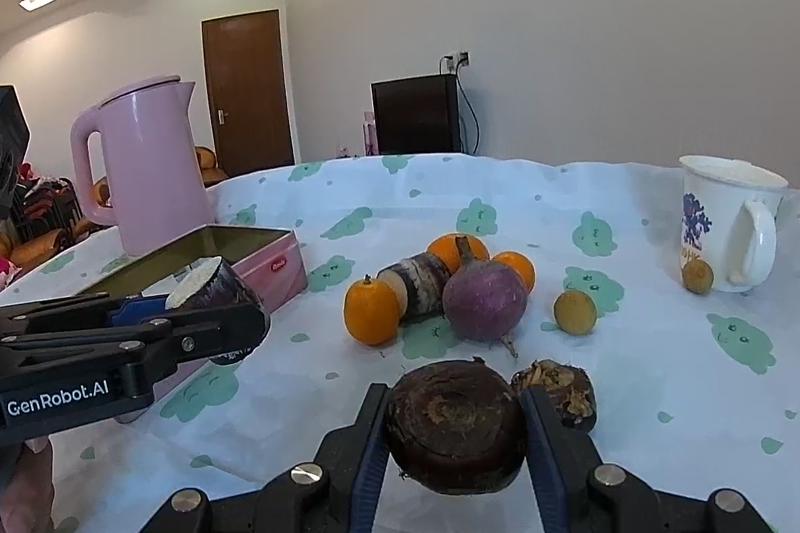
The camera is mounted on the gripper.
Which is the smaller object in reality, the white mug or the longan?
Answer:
The longan
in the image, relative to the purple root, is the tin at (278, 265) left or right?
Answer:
Left
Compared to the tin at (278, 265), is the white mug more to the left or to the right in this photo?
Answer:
Right
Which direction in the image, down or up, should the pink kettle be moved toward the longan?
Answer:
Down
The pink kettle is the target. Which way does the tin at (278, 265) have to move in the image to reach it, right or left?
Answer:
Left
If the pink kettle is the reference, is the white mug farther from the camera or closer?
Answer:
Closer
